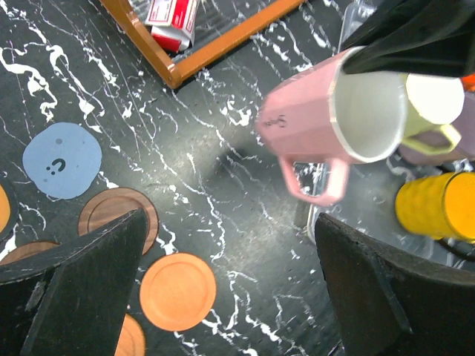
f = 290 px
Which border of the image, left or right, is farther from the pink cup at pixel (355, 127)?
left
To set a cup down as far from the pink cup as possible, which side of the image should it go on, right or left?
left
